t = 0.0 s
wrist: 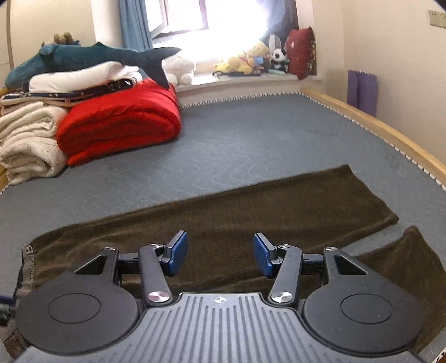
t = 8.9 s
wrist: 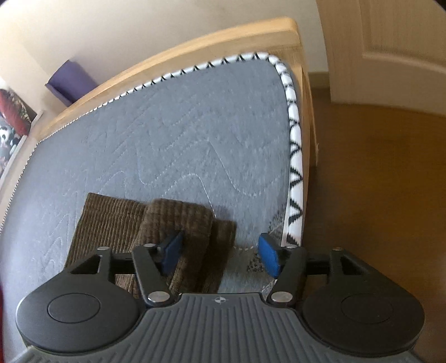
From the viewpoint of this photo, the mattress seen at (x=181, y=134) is 28.5cm away.
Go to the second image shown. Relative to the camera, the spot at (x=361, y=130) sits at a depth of 66.8cm.
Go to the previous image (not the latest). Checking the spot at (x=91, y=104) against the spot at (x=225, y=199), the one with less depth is the spot at (x=225, y=199).
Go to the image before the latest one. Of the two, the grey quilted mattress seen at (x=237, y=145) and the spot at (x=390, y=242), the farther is the grey quilted mattress seen at (x=237, y=145).
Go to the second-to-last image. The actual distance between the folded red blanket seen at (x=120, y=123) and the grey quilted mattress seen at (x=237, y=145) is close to 45.0cm.
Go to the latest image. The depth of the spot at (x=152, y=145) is 30.2cm.
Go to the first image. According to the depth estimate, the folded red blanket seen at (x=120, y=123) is 69.3cm from the camera.
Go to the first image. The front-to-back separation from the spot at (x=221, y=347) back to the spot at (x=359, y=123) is 72.6cm.
